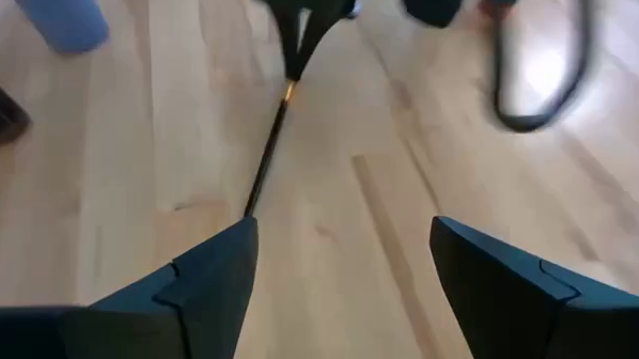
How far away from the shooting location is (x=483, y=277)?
0.082 metres

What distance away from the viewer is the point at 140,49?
289 mm

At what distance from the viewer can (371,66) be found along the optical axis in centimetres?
29.1

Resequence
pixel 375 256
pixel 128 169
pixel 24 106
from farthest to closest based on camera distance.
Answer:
pixel 24 106 → pixel 128 169 → pixel 375 256

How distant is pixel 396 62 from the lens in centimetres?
29.6

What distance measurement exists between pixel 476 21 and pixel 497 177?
6.93 inches

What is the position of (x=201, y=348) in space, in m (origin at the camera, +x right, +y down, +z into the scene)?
(-0.022, 0.032, 0.066)

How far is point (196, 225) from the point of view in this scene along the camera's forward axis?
0.703 ft

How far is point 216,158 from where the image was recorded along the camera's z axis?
239 mm

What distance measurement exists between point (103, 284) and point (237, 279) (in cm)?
15.5

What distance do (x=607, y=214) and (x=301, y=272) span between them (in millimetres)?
210

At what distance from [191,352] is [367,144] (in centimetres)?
20.5

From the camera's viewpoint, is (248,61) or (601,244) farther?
(248,61)

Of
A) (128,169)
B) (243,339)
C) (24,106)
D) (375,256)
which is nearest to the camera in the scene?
(243,339)

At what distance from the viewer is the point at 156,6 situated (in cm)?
31.8

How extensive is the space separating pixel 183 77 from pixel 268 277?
0.577ft

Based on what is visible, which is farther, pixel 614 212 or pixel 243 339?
pixel 614 212

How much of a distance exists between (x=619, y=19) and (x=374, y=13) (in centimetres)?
24.8

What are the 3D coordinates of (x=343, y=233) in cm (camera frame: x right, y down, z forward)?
(1.5, 3.4, 21.7)

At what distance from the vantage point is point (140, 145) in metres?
0.241

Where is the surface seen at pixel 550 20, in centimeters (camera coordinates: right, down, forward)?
(22.8, -15.6, 33.6)

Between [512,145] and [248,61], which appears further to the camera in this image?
[248,61]

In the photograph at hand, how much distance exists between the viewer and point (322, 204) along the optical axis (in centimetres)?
22.6
